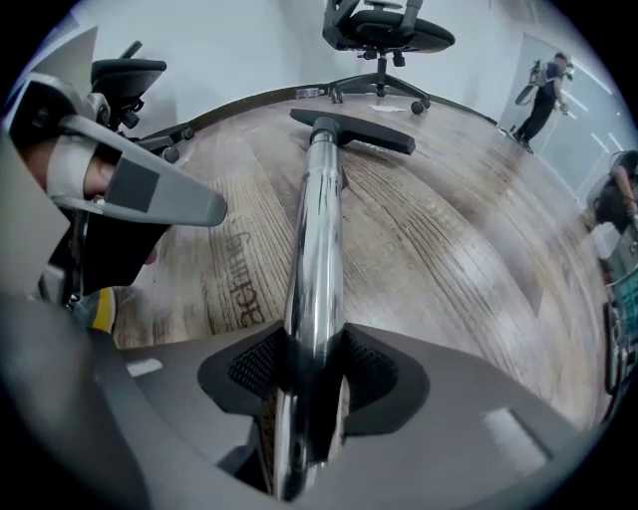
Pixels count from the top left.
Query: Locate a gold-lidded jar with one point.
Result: no gold-lidded jar visible
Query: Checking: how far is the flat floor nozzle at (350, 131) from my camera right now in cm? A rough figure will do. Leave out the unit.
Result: 20
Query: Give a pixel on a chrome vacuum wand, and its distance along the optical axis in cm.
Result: (316, 249), 11 cm
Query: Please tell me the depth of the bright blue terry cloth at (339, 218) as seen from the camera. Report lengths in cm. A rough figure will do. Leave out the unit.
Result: no bright blue terry cloth in view
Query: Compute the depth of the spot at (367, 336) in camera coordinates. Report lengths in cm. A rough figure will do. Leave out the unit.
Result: 8
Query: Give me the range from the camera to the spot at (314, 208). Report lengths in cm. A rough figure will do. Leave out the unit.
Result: 12
